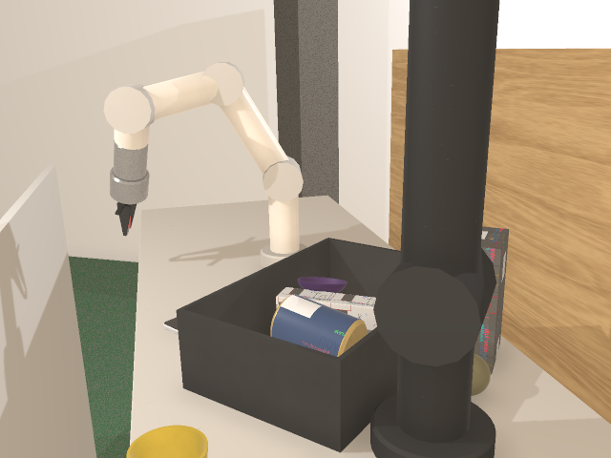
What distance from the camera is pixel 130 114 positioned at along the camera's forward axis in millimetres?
1072

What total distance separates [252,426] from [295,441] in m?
0.064

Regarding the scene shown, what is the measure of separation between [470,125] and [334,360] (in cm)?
29.5

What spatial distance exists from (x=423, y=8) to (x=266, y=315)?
574 millimetres

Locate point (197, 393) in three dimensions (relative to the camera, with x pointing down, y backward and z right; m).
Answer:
(0.228, -0.841, -0.150)

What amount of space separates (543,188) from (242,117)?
0.613 m

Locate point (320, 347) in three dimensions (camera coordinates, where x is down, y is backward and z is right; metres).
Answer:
(0.149, -0.764, 0.019)

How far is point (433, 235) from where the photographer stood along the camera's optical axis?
605 mm

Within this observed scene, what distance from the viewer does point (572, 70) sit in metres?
1.087

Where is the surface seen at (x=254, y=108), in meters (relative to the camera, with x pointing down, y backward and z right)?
(-0.243, -1.225, -0.103)

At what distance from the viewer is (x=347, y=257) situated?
109.6 centimetres

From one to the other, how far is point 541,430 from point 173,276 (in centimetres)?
79.6

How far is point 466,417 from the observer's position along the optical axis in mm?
679

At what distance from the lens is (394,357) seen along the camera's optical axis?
2.631ft

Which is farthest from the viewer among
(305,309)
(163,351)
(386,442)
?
(163,351)

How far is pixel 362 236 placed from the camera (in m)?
1.524

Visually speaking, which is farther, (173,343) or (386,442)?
(173,343)

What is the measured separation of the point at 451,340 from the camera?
1.998 ft

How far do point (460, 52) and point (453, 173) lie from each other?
11.2 centimetres

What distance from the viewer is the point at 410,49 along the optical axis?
58.4cm

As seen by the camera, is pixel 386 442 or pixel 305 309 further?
pixel 305 309

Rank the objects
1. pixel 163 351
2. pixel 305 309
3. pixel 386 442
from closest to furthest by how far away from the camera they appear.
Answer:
pixel 386 442
pixel 305 309
pixel 163 351
